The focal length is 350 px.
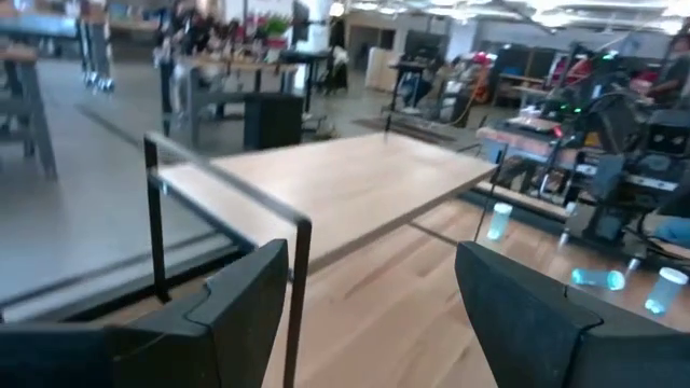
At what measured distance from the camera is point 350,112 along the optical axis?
501.9 centimetres

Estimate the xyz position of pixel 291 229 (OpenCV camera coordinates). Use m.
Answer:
(-0.040, 0.023, 0.252)

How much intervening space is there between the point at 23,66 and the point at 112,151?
87.8 cm

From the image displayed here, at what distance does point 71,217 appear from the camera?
1.999 metres

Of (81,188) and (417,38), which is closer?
(81,188)

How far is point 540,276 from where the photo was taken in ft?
0.266

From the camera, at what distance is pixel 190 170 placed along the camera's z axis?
1.062 feet

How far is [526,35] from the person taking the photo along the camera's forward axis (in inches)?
157.71

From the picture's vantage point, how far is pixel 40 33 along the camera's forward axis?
4.316 metres

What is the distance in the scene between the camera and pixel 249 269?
0.266ft

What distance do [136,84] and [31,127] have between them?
3095 mm

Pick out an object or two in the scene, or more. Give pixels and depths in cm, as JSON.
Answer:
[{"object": "shelf", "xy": [356, 184], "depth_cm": 35.3}]

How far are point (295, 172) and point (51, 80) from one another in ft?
19.486

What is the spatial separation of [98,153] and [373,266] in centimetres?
325.5

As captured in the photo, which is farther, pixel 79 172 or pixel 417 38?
pixel 417 38

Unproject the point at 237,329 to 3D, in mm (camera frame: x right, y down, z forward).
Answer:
(-21, 25, 67)

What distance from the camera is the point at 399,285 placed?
1.465 ft

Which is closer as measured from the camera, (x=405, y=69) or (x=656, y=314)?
(x=656, y=314)
